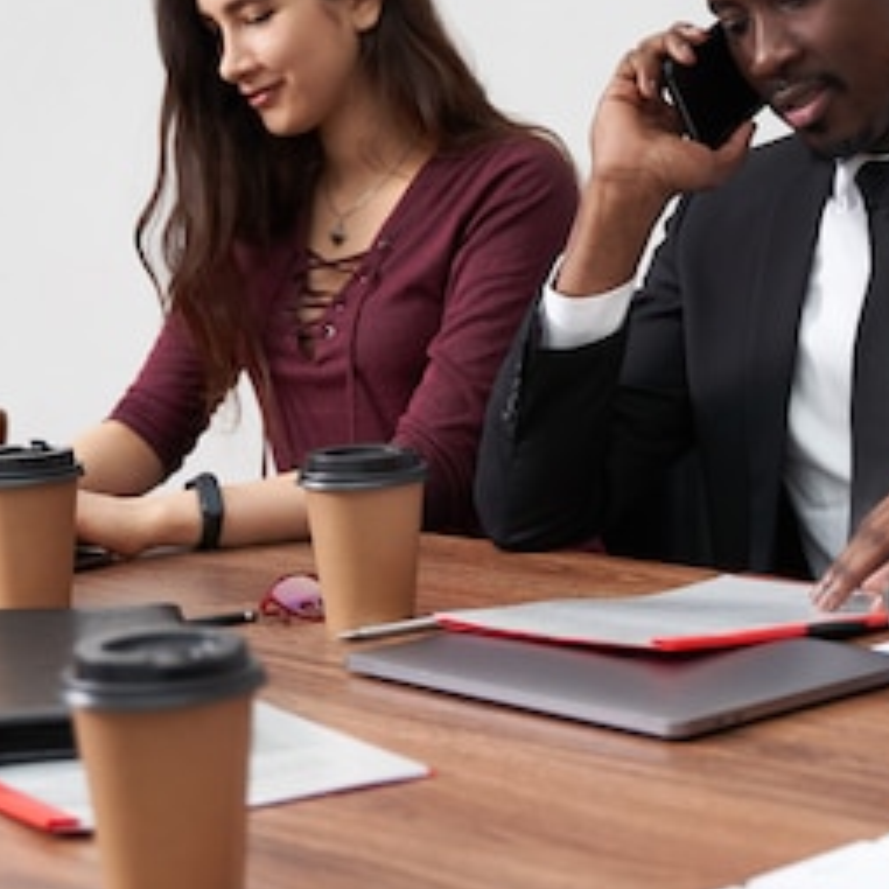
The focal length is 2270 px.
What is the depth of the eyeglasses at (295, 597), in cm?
164.7
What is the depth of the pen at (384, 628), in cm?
155.3
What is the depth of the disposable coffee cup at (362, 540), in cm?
155.0
